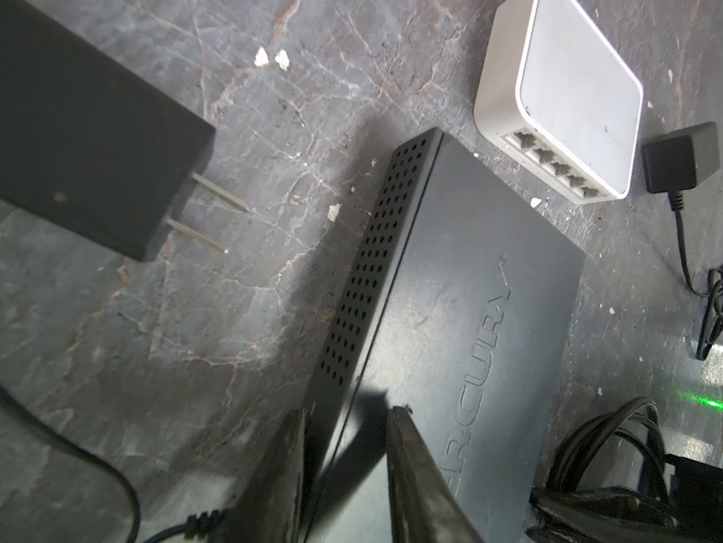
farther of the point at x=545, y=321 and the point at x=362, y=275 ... the point at x=545, y=321
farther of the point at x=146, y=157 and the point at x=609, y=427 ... the point at x=609, y=427
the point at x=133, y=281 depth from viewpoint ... 84mm
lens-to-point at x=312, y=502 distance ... 86mm
